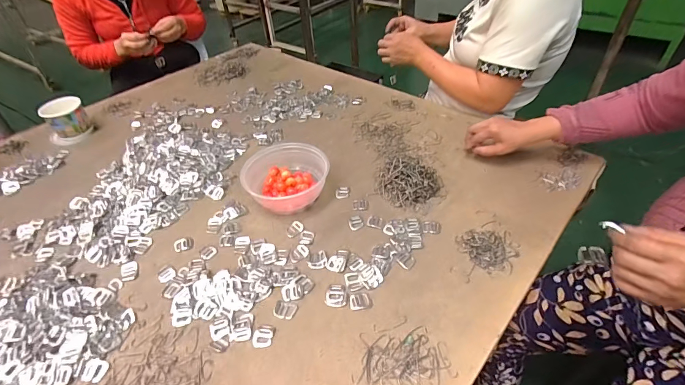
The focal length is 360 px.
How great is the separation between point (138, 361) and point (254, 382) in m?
0.171

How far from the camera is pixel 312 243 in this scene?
0.631 m

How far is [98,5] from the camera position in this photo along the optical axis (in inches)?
48.70

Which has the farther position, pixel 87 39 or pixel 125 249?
pixel 87 39

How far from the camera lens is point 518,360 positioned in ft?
2.643

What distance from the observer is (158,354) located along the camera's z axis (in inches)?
19.69

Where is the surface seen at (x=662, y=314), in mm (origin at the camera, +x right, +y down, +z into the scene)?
(481, 183, 538)

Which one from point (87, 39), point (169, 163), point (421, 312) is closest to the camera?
point (421, 312)

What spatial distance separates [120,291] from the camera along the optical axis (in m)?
0.583

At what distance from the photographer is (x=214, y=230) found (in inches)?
26.41

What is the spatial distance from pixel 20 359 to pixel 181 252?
24.6 cm

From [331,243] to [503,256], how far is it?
0.939 ft

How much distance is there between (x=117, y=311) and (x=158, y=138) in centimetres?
48.6

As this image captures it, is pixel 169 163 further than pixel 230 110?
No

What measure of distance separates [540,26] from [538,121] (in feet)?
0.679

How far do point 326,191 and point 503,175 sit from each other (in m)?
0.363

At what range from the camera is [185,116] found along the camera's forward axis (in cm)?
101.8

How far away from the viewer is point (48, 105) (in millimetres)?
924

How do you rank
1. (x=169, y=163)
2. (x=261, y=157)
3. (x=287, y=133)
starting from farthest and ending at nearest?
(x=287, y=133), (x=169, y=163), (x=261, y=157)

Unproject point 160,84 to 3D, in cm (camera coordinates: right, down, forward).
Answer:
(-60.4, -35.6, 118.7)

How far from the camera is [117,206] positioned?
0.722 metres

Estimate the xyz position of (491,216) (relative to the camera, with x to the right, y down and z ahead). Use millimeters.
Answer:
(270, 44, 651)
